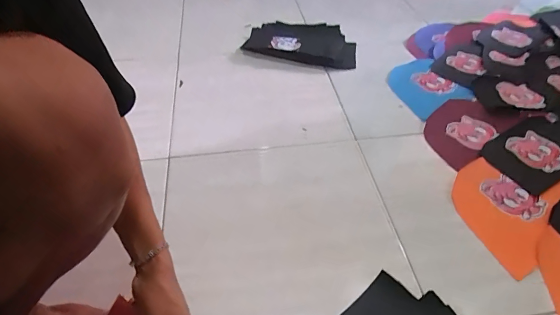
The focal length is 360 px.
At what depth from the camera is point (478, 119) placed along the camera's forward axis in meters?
0.80

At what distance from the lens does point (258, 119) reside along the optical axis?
35.52 inches

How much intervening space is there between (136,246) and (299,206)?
0.31 metres

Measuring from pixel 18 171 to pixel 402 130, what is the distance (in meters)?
0.69

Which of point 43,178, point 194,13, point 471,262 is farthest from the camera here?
point 194,13

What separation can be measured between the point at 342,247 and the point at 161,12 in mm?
752

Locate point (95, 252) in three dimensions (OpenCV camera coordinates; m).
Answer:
(-0.303, 0.156, 0.592)

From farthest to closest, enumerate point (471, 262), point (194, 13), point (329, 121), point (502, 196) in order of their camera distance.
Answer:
1. point (194, 13)
2. point (329, 121)
3. point (502, 196)
4. point (471, 262)

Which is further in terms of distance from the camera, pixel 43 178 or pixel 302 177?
pixel 302 177

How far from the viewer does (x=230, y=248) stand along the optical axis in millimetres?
589

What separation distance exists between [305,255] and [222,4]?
33.10 inches

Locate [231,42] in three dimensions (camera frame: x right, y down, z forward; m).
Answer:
(-0.135, -0.318, 0.998)

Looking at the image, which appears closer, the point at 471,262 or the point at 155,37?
the point at 471,262

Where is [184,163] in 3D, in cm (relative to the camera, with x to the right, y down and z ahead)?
(-18.8, 1.2, 70.6)

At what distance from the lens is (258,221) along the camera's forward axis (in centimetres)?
63.3

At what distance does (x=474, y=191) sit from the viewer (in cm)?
65.7

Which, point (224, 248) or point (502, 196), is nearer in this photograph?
point (224, 248)

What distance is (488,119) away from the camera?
2.604ft

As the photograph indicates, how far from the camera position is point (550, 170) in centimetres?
69.0

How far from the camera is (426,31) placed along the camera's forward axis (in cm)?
107.7

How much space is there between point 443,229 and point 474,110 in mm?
336

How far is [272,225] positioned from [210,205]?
11.9cm

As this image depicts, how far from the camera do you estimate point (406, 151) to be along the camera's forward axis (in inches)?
28.99
